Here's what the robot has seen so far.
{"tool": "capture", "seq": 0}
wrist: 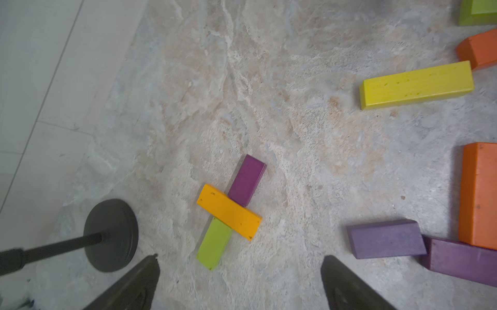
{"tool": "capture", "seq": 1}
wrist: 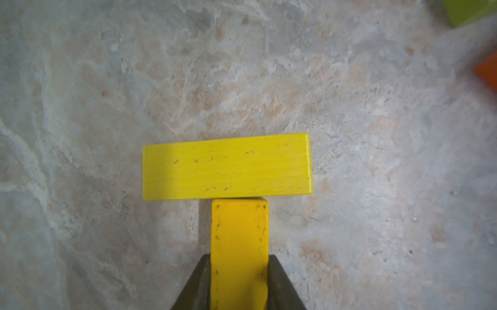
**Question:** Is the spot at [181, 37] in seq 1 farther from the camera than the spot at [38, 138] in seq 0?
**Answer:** no

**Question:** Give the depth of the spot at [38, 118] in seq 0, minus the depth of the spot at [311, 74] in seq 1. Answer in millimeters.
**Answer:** 213

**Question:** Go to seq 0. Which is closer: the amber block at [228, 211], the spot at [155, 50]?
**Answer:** amber block at [228, 211]

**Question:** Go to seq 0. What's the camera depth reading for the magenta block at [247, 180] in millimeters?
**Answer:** 224

